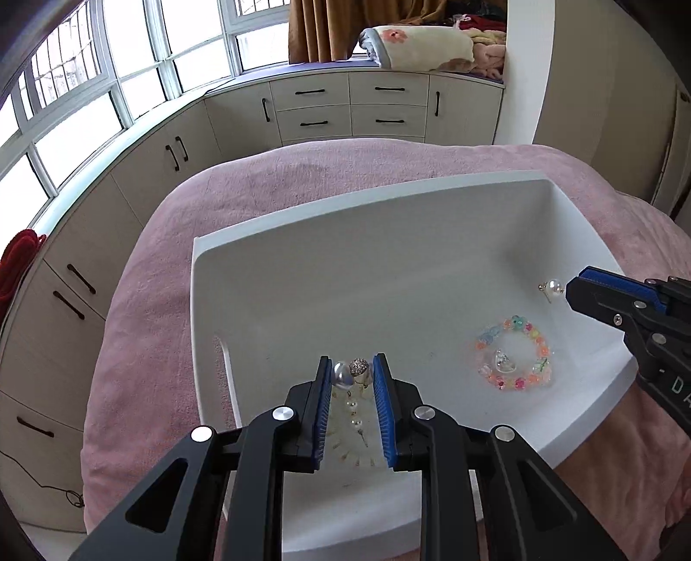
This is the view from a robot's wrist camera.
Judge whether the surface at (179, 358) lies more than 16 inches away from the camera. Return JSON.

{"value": false}

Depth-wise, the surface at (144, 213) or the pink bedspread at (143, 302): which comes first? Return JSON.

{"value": "pink bedspread at (143, 302)"}

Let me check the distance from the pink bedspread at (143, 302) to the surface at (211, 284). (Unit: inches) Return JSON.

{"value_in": 7.2}

